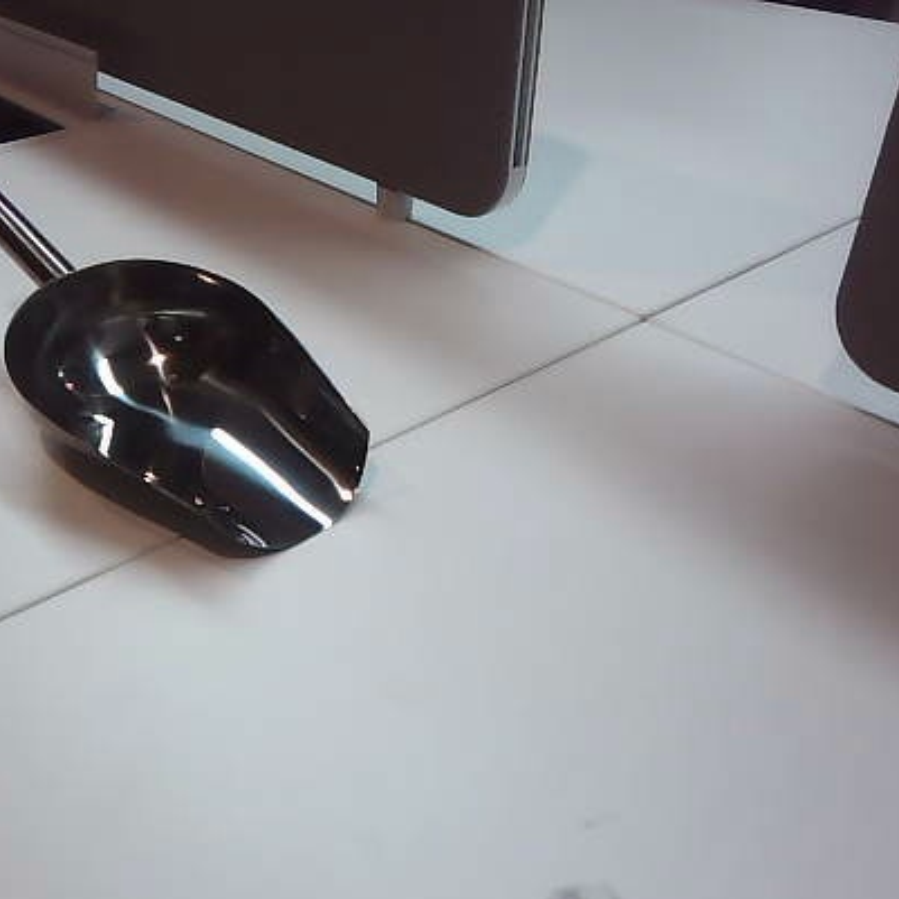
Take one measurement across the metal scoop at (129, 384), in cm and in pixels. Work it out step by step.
Actual span ~ 11.4 cm
Opposite edges: (83, 481), (187, 265)
Span in the image = sqrt((187 - 83)**2 + (481 - 265)**2) = 240 px
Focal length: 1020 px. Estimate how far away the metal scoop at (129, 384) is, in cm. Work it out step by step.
Depth = focal length * actual span / span in the image = 1020 * 11.4 / 240 = 48.5 cm
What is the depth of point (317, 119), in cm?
66.1
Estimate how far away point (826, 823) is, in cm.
29.7
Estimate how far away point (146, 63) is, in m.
0.789
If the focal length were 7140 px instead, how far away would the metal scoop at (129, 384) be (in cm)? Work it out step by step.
Depth = focal length * actual span / span in the image = 7140 * 11.4 / 240 = 339.1 cm
